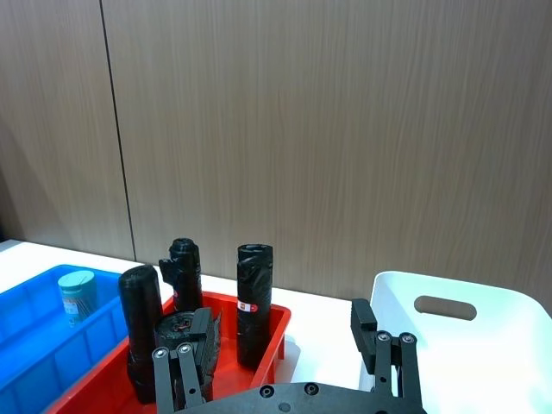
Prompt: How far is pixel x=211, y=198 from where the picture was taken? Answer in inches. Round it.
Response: It's 25in away.

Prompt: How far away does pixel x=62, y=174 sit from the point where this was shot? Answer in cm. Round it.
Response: Roughly 73cm.

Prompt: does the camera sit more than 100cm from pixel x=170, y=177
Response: no

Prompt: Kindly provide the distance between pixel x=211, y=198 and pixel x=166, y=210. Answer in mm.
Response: It comes to 107mm.

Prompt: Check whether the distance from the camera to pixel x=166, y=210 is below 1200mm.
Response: yes

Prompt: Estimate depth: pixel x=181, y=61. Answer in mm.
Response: I'd estimate 579mm.

